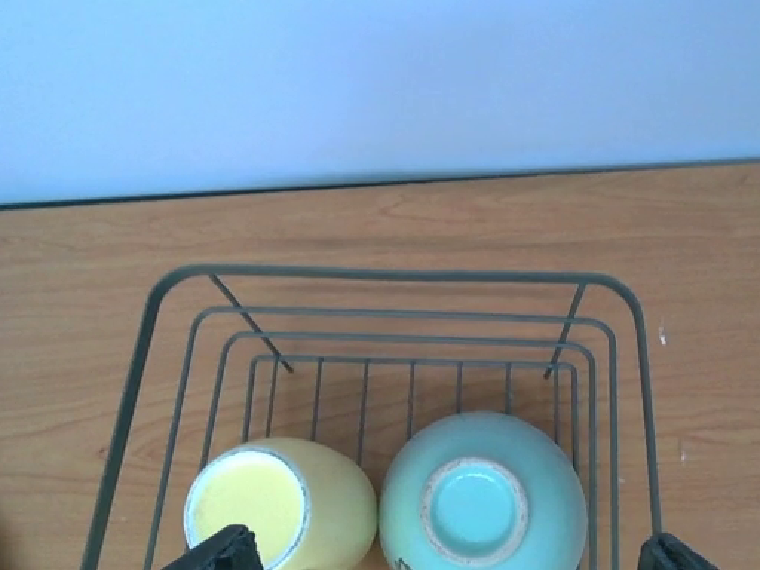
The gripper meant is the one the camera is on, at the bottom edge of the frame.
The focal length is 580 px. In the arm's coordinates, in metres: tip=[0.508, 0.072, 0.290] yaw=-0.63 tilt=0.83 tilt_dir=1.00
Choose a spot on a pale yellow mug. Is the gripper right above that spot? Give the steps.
Pale yellow mug: at (305, 500)
Spot straight below the gripper: (481, 559)
Error right in the image ≈ -0.076 m
Error up in the image ≈ 0.025 m
Image right, in the arm's axes = (cos(yaw), sin(yaw)) = (cos(-0.63), sin(-0.63)) = (0.808, -0.589)
Image up, in the arm's axes = (-sin(yaw), cos(yaw)) = (0.589, 0.808)
Move = error right × image right + error up × image up = -0.076 × (0.808, -0.589) + 0.025 × (0.589, 0.808) = (-0.047, 0.065) m
Goal = tip + move = (0.508, 0.072) + (-0.047, 0.065) = (0.461, 0.137) m
Length of the move = √((-0.047)² + 0.065²) = 0.080 m
Lined up (within 0.02 m)? 0.080 ≥ 0.02, so no
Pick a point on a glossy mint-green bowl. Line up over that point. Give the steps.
Glossy mint-green bowl: at (483, 512)
Spot straight below the gripper: (481, 559)
Error right in the image ≈ 0.001 m
Error up in the image ≈ 0.022 m
Image right, in the arm's axes = (cos(yaw), sin(yaw)) = (cos(-0.63), sin(-0.63)) = (0.808, -0.589)
Image up, in the arm's axes = (-sin(yaw), cos(yaw)) = (0.589, 0.808)
Move = error right × image right + error up × image up = 0.001 × (0.808, -0.589) + 0.022 × (0.589, 0.808) = (0.014, 0.017) m
Goal = tip + move = (0.508, 0.072) + (0.014, 0.017) = (0.522, 0.089) m
Length of the move = √(0.014² + 0.017²) = 0.022 m
Already lined up (within 0.02 m)? 0.022 ≥ 0.02, so no
